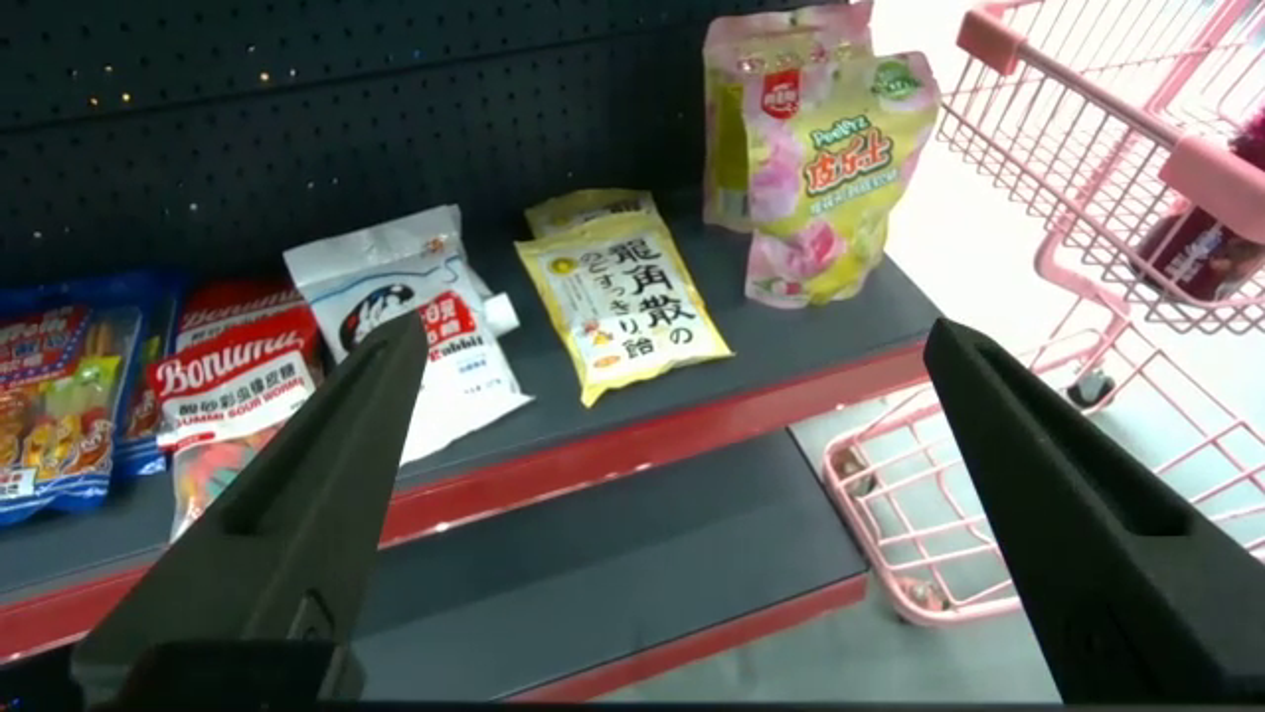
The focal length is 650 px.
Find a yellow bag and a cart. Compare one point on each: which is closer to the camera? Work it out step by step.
Yellow bag: at (607, 273), depth ~ 57.2 cm
Cart: at (1099, 101), depth ~ 44.1 cm
Compare the depths: 44.1 < 57.2
Answer: cart
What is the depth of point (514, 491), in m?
0.50
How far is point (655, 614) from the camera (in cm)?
80.3
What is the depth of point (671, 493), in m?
0.90
